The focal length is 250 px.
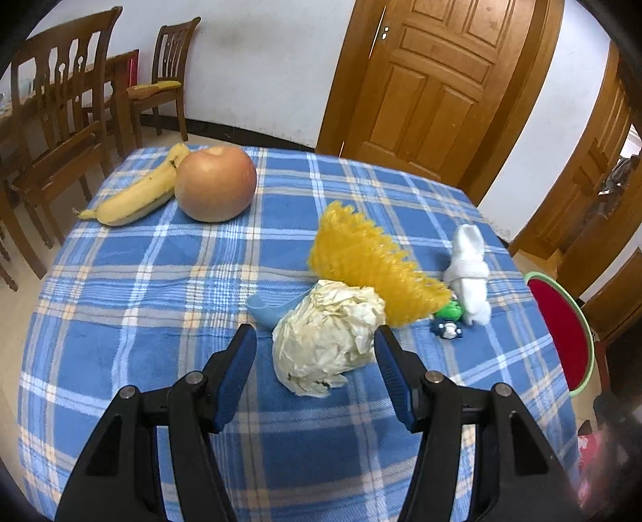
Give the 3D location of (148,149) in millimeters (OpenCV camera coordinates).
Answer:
(-249, -171, 269)

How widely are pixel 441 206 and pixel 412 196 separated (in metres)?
0.05

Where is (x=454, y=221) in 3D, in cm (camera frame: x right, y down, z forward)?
(19.1, -6.2, 30.6)

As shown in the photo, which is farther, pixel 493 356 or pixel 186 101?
pixel 186 101

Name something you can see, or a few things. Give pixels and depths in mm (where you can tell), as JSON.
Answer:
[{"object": "crumpled cream paper ball", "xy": [327, 341], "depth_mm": 112}, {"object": "white tissue wad", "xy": [468, 273], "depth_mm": 185}, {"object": "yellow foam net", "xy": [369, 261]}, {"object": "banana", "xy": [137, 193], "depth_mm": 168}, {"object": "blue scoop", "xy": [267, 307], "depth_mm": 149}, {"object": "apple", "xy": [215, 189], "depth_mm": 168}]

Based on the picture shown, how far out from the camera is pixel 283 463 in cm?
10.3

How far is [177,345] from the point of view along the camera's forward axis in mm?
131

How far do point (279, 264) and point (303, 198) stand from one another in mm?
95

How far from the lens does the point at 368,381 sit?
14.5cm

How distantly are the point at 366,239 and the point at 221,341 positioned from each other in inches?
4.15

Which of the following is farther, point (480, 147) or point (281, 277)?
point (480, 147)

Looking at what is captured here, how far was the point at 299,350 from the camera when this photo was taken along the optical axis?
0.367 ft

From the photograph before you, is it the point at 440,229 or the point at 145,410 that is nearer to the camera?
the point at 145,410

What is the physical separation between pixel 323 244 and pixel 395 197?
0.680 ft

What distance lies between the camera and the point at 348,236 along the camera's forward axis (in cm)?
12.2

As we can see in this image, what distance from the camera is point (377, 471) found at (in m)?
0.11

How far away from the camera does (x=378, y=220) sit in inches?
10.21

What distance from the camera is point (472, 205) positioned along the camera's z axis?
0.37 m
